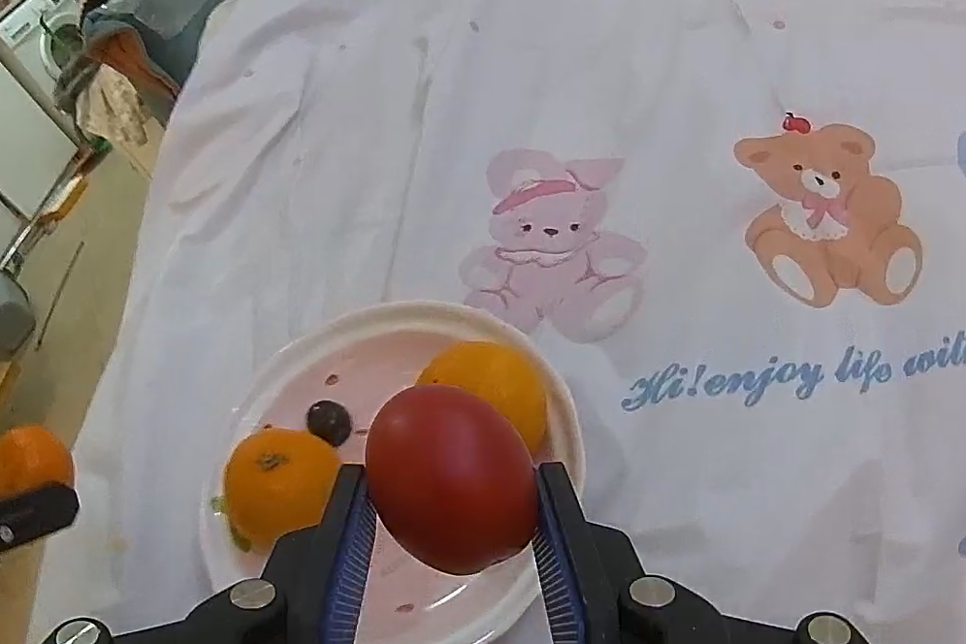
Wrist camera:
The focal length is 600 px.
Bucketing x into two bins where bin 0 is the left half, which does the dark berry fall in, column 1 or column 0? Column 0
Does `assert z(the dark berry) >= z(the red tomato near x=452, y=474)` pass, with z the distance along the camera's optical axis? Yes
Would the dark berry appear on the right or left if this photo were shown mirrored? Right
